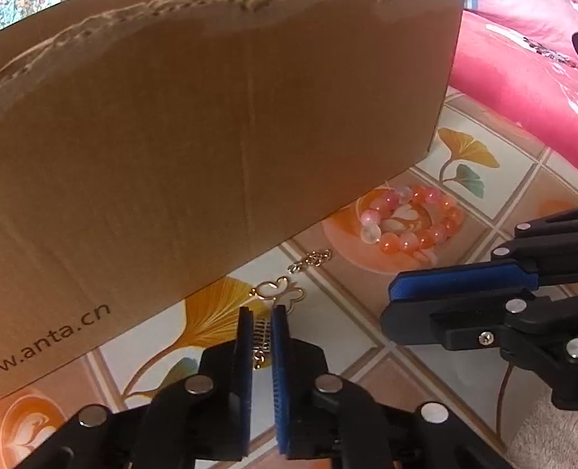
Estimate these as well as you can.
Query: How far does the camera sit from the spot at (275, 300)?
Result: roughly 13.4 cm
Query: How far does the camera sit from the spot at (159, 298)?
Result: roughly 12.2 cm
Query: How far does the camera sit from the spot at (305, 379)?
Result: roughly 8.3 cm
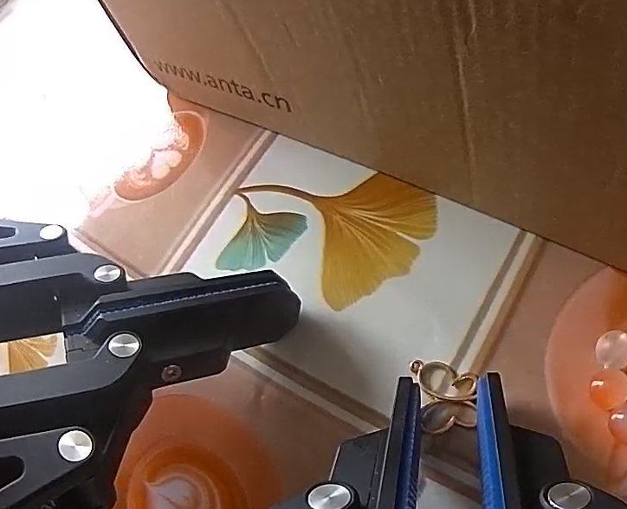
Query: How far does the camera sit from the spot at (532, 348)?
Result: roughly 11.9 cm
Query: How far does the camera sit from the spot at (410, 347)?
Result: roughly 13.0 cm
Query: How far does the camera sit from the spot at (287, 216)?
Result: roughly 16.3 cm
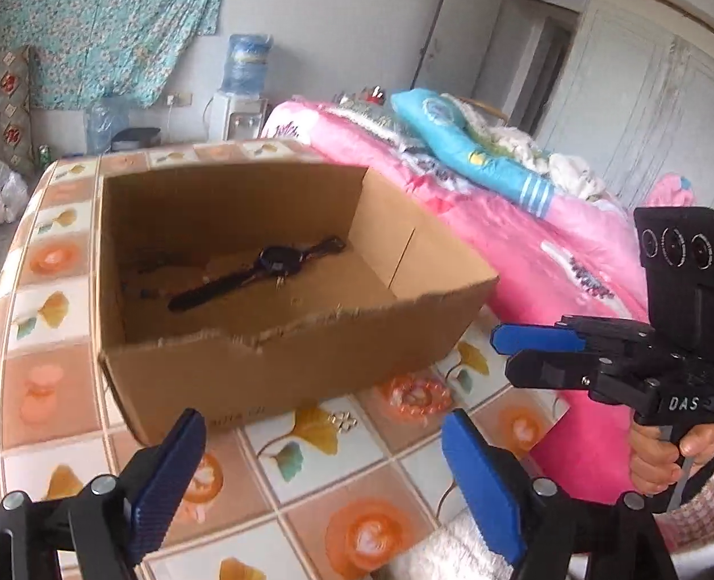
Query: How far does the camera sit from the spot at (377, 149)?
Result: roughly 72.7 cm
Query: How far does the camera sit from the spot at (404, 153)?
Result: roughly 79.7 cm
Query: How far does the camera sit from the spot at (477, 74)?
Result: roughly 251.1 cm
